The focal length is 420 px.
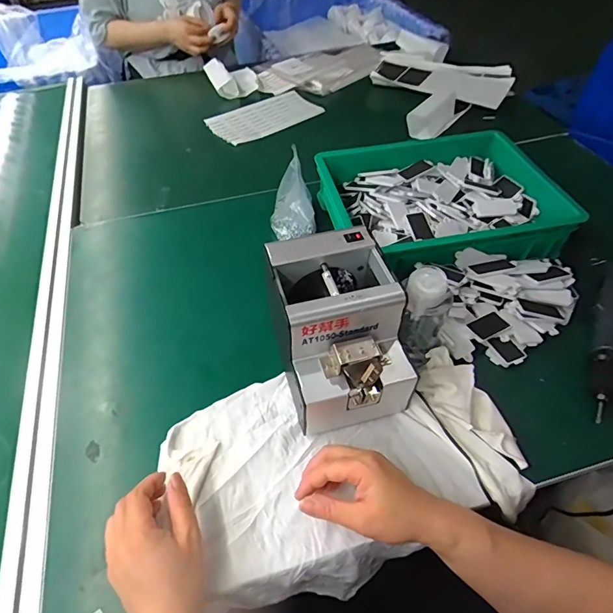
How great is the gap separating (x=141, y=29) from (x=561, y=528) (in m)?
1.49

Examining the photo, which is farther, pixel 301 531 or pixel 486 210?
pixel 486 210

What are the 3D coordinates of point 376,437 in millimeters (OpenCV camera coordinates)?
(79, 149, 478)

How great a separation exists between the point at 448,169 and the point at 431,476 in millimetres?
520

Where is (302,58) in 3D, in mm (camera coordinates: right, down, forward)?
(-12, -661, 1127)

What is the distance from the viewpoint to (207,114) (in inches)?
39.99

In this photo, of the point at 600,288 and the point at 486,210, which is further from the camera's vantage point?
the point at 486,210

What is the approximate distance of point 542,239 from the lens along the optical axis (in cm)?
62.7

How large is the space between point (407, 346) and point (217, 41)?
100.3 centimetres

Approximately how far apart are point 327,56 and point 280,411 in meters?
1.04

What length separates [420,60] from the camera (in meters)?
1.05

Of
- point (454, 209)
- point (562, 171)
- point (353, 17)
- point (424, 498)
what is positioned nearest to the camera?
point (424, 498)

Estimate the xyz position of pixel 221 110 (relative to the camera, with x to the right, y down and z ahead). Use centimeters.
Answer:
(-20.8, -47.5, 101.4)

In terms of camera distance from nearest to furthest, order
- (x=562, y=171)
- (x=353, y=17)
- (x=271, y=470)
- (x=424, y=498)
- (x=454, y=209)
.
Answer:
1. (x=424, y=498)
2. (x=271, y=470)
3. (x=454, y=209)
4. (x=562, y=171)
5. (x=353, y=17)

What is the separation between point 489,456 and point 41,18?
189.2cm

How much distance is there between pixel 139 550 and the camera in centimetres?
34.1

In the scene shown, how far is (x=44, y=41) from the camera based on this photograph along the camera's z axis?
146.3 centimetres

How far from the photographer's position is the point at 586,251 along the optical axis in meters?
1.31

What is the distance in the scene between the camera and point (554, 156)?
1.05 m

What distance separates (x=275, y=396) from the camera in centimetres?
51.1

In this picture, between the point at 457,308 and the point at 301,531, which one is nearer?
the point at 301,531

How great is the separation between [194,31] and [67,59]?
1.340 ft

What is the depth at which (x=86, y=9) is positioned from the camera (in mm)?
1083
